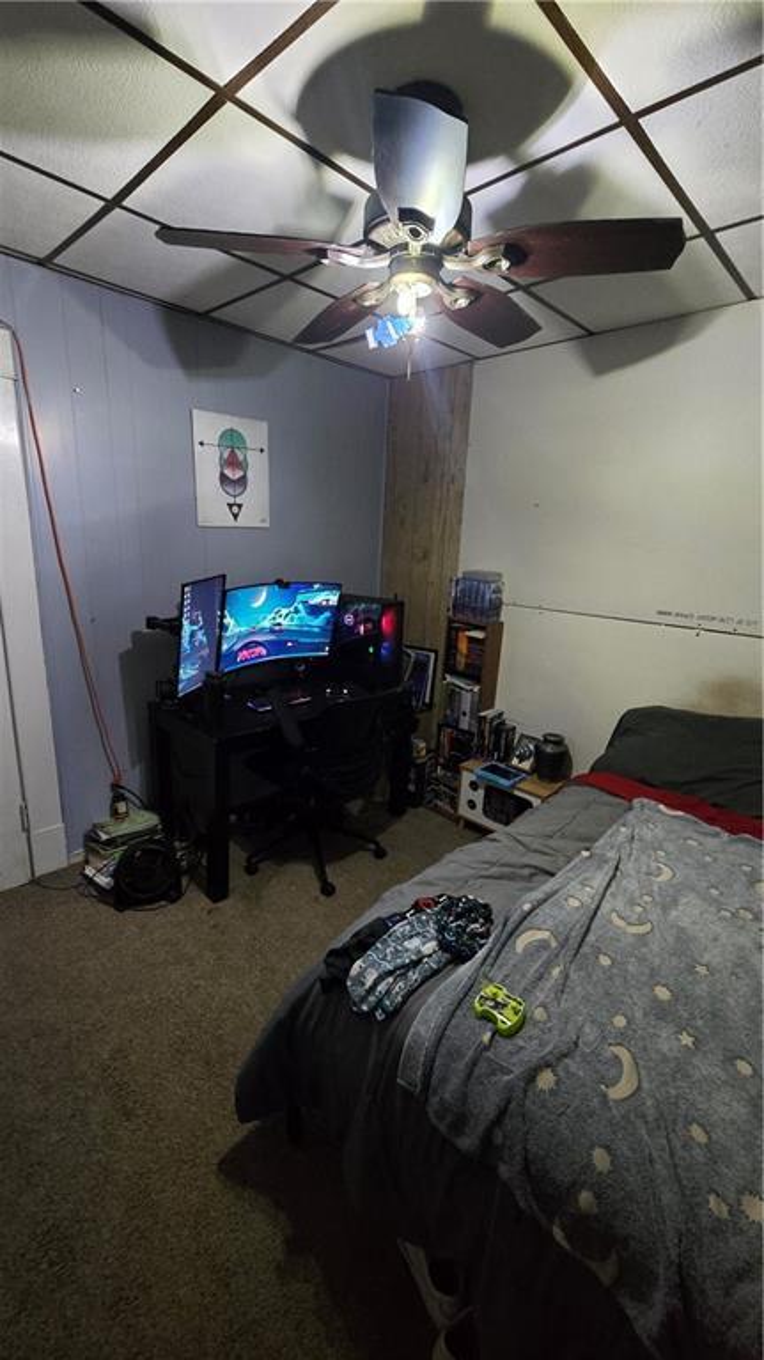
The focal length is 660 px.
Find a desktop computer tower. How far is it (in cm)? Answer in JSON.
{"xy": [369, 640], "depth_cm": 316.5}
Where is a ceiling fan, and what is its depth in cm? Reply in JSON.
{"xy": [444, 234], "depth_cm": 155.1}
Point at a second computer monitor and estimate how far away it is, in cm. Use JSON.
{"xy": [199, 632], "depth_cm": 251.9}
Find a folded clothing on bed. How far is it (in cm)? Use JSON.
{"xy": [417, 953], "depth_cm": 144.1}
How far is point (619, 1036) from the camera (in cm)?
127.3
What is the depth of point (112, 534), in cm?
262.9
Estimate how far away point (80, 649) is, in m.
2.614
